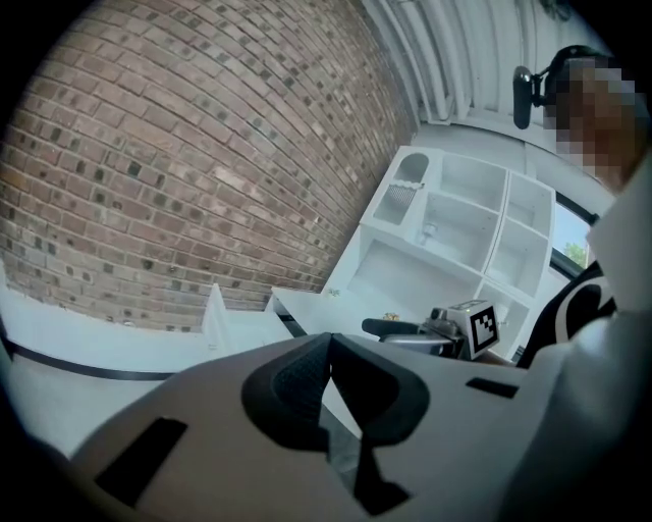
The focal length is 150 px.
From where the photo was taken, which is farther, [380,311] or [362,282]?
[362,282]

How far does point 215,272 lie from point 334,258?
0.774m

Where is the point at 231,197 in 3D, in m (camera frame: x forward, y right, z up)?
(0.506, -0.367, 0.238)

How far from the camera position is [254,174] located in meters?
0.526

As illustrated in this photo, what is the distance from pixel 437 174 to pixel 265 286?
1219 mm

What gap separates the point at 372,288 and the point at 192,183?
1128 millimetres

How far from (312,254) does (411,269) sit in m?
0.653

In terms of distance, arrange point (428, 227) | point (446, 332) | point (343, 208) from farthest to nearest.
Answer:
point (343, 208), point (428, 227), point (446, 332)

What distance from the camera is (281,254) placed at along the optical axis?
0.789 metres

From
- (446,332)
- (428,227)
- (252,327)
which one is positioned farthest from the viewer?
(428,227)

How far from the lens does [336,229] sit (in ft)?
3.305

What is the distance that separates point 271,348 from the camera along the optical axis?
0.254 feet

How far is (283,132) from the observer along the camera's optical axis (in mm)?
513

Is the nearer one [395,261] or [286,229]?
[286,229]

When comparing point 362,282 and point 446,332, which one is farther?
point 362,282

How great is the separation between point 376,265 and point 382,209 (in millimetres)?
408

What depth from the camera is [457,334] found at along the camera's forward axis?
16.1 cm

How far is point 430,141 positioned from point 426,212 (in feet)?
3.236

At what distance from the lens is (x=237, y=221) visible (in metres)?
0.564

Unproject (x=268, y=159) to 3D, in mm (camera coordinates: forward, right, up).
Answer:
(532, -240, 404)

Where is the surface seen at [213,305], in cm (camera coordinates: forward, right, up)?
(42.9, -38.0, -15.1)

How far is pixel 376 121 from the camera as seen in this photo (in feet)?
2.623

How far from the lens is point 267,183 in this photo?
57.8 centimetres
